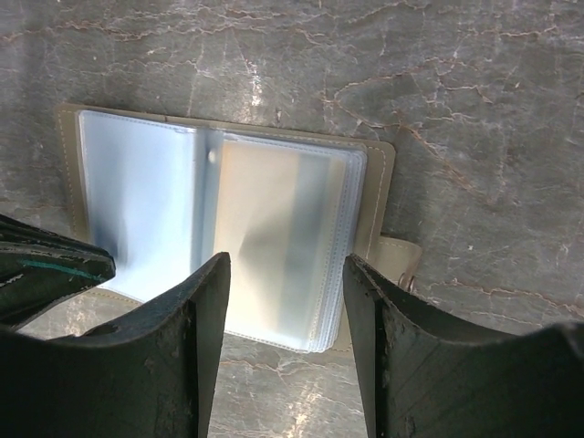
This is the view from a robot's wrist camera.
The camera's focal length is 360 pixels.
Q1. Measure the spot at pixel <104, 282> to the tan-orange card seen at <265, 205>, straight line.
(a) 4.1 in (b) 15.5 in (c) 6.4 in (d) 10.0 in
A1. (a)

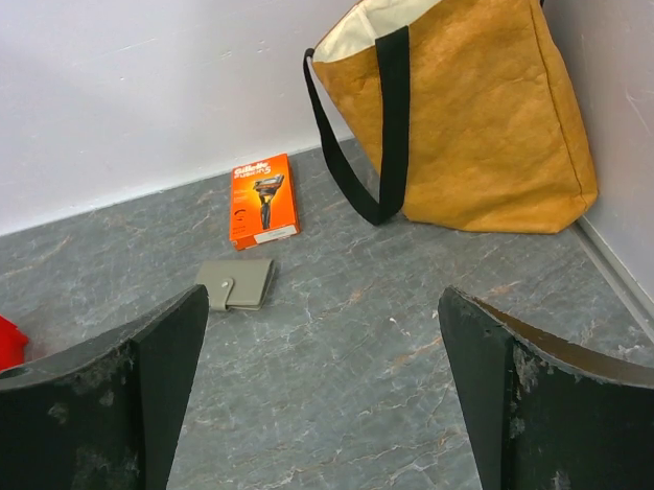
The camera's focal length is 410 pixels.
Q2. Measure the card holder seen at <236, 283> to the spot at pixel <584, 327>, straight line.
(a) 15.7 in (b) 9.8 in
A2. (a)

